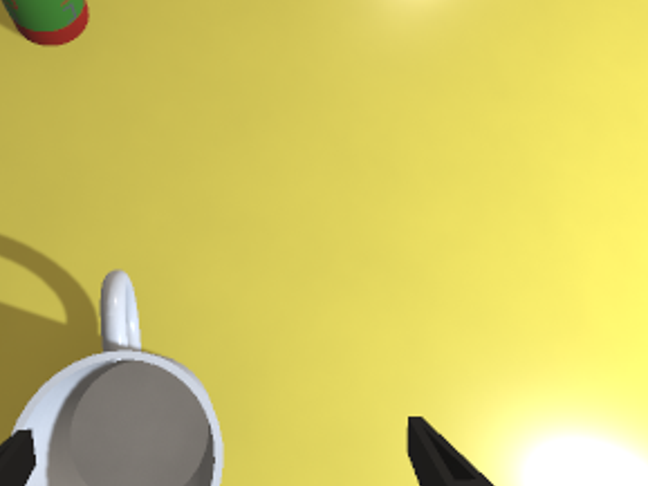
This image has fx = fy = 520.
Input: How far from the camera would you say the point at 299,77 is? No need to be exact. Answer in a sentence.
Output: The point at 299,77 has a depth from the camera of 13 inches.
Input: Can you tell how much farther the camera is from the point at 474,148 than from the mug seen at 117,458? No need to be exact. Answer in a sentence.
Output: Along the optical axis, the point at 474,148 lies beyond the mug seen at 117,458 by 4 inches.
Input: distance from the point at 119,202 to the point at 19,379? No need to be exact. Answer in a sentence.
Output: The segment joining the point at 119,202 and the point at 19,379 has a length of 4 inches.
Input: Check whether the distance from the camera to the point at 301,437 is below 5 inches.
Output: Nope
